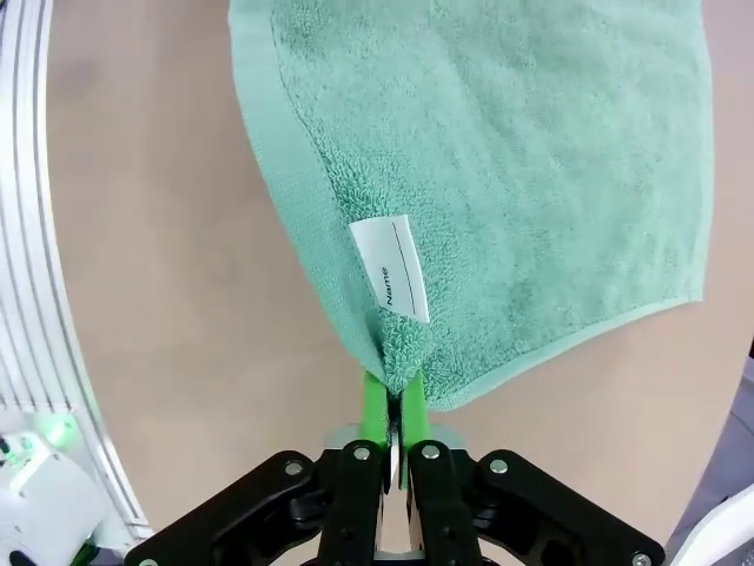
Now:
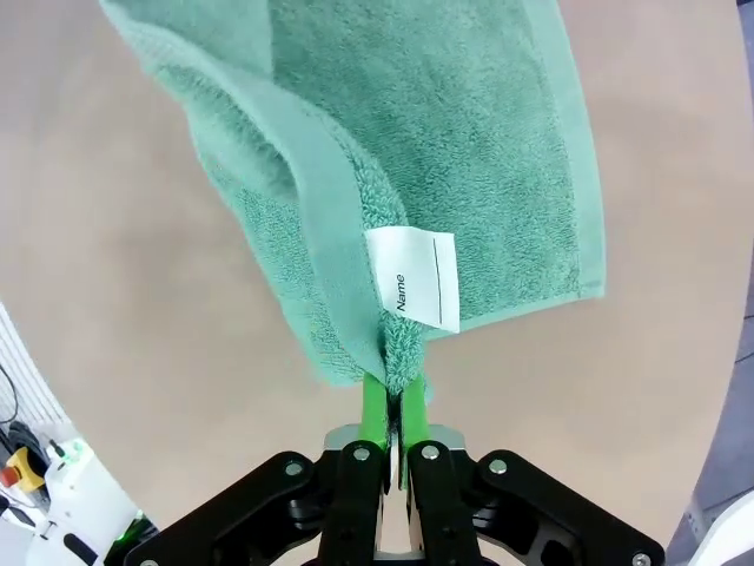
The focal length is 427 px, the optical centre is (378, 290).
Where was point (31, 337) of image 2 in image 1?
[84, 260]
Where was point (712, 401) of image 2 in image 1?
[727, 406]
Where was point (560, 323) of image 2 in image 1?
[671, 321]
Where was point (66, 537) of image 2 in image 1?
[12, 555]
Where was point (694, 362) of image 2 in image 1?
[725, 369]
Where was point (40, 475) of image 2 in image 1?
out of view
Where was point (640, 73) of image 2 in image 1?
[735, 157]
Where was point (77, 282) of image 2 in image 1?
[230, 191]
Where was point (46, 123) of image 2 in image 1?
out of view
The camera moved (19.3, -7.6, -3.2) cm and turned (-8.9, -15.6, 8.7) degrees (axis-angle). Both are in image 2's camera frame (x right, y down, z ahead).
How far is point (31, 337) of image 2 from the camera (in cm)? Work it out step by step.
Match in image 1: (84, 260)
Lens distortion: too large to triangulate
Depth ~ 29.3 cm
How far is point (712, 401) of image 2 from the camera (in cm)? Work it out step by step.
Match in image 1: (727, 406)
Lens distortion: too large to triangulate
Depth ~ 26.7 cm
